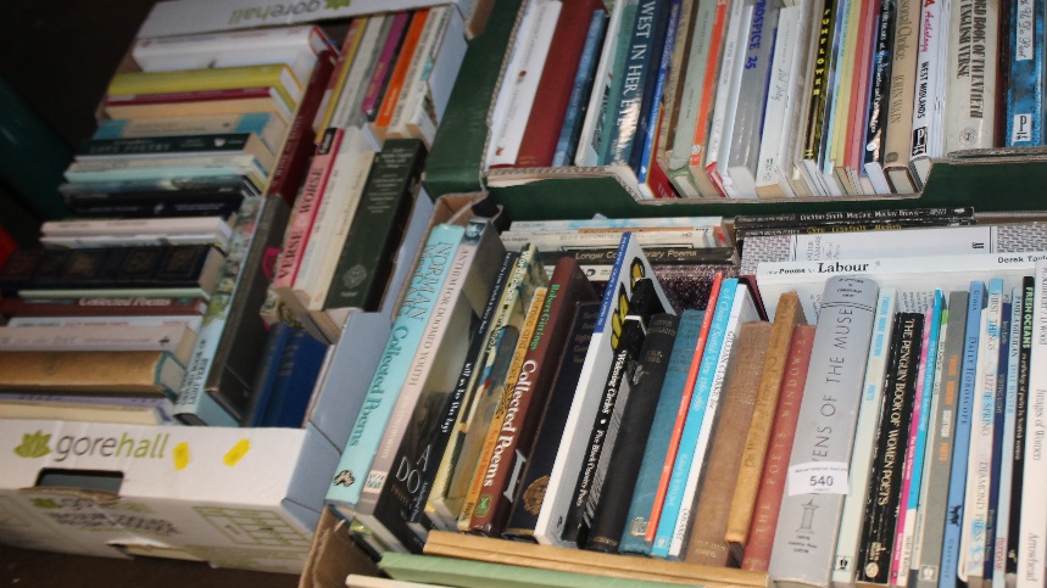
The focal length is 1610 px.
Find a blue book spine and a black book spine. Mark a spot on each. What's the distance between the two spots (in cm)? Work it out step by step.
Blue book spine: pixel (959, 449), depth ≈ 106.1 cm
Black book spine: pixel (1020, 427), depth ≈ 105.4 cm
Gap in the image plane ≈ 4.1 cm
Depth gap = 106.1 - 105.4 = 0.7 cm
Total distance = √(gap in the image plane² + depth gap²) = √(4.1² + 0.7²) = 4.2 cm
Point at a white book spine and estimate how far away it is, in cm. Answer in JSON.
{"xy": [1037, 447], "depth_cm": 103.8}
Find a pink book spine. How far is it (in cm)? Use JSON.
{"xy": [911, 446], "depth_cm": 107.3}
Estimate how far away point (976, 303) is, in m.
1.117
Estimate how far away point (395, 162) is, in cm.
140.2
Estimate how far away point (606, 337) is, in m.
1.165
